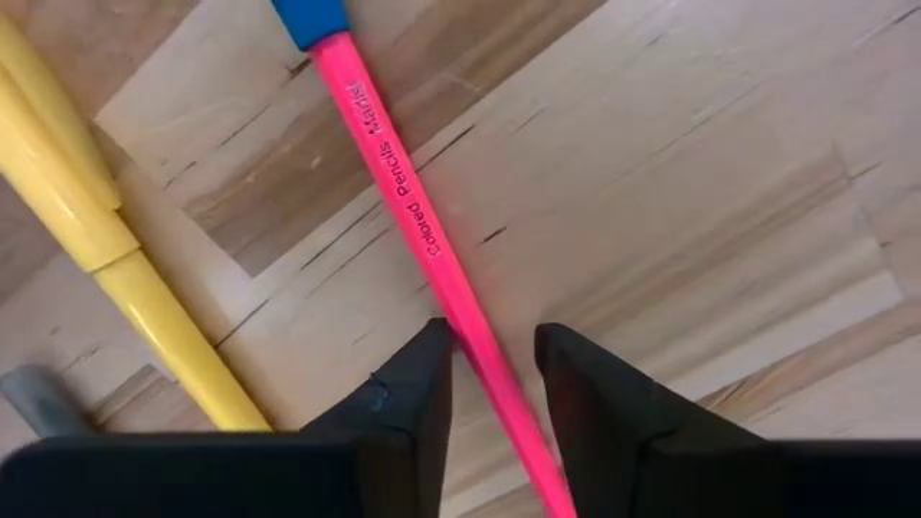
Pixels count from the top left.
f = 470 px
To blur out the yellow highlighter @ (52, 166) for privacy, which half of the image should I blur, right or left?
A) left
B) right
A)
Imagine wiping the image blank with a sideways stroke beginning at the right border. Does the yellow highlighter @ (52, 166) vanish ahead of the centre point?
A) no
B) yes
A)
